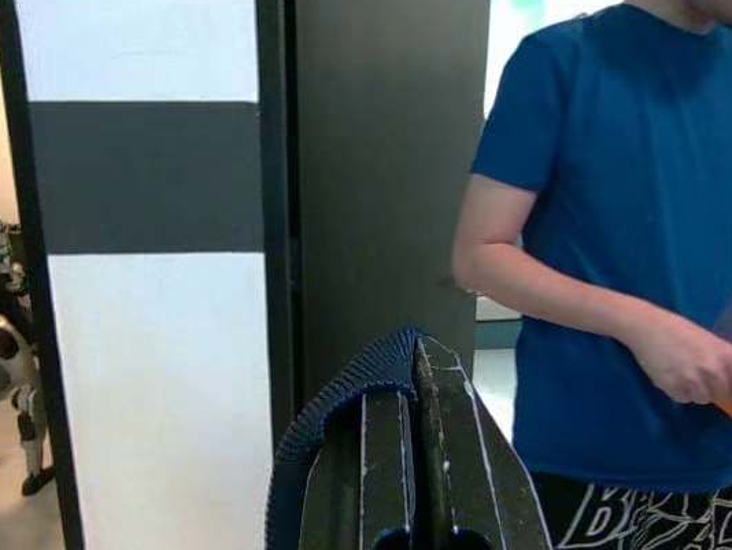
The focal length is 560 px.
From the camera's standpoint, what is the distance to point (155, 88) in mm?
770

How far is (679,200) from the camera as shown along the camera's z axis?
0.66 m

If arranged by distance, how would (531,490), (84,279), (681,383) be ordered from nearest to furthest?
(531,490)
(681,383)
(84,279)

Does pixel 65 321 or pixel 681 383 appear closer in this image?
pixel 681 383

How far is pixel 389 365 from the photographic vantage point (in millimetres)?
91

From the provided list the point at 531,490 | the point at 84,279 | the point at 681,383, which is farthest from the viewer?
the point at 84,279

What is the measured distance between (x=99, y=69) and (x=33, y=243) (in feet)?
0.87

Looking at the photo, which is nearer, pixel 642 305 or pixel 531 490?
pixel 531 490

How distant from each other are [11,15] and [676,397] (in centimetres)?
94.3

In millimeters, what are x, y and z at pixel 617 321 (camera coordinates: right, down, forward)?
(277, 51, 612)

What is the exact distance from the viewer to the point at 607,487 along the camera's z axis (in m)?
0.71

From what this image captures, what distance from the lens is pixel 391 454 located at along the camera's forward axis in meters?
0.07

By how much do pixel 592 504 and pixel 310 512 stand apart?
0.76m

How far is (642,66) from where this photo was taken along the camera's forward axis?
65.1cm

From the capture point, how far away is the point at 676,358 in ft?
1.88

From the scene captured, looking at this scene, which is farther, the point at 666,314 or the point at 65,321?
the point at 65,321

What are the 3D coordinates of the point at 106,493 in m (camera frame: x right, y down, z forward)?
(-0.412, 0.345, 0.873)

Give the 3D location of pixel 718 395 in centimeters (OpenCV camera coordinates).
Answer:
(36.2, 12.4, 56.6)

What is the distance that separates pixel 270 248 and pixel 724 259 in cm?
60.5

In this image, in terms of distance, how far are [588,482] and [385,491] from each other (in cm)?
74.7

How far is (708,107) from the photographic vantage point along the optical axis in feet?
2.19

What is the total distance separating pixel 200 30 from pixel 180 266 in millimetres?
330

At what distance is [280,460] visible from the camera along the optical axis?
0.09 m
